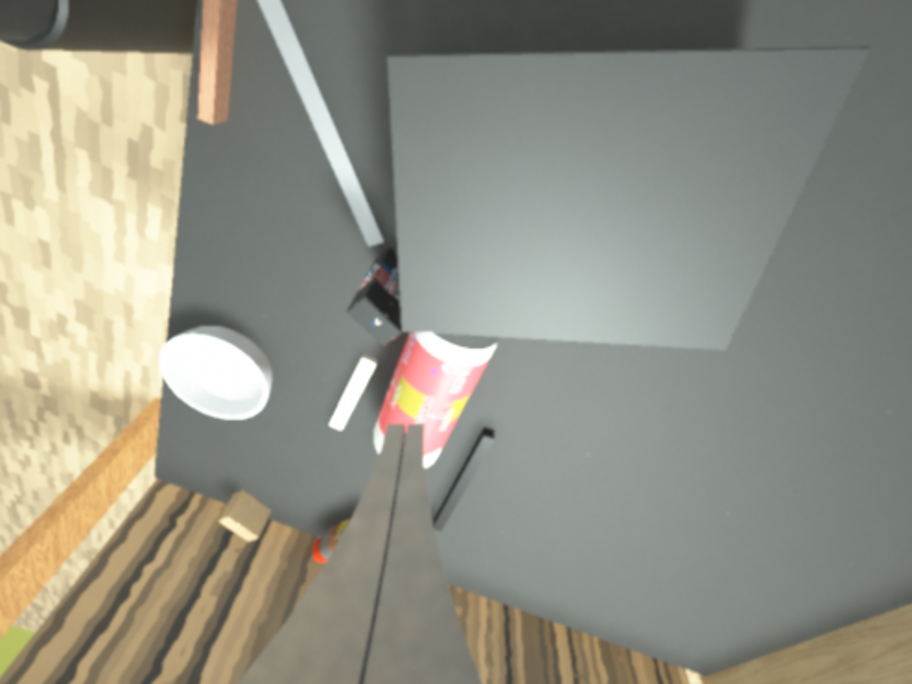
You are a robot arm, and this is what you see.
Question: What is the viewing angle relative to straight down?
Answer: 36°.

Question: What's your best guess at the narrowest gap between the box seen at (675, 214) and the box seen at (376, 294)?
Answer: 7 millimetres.

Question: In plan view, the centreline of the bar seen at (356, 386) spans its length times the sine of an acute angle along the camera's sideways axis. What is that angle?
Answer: 23°.

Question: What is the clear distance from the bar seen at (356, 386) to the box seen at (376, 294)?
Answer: 86 millimetres.

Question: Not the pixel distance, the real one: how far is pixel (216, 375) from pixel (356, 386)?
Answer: 155 millimetres.

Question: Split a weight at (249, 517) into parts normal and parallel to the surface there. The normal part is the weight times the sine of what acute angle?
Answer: 1°.

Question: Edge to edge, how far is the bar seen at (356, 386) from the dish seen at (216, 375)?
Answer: 72 millimetres.

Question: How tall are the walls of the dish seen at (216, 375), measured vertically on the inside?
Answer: 20 millimetres.

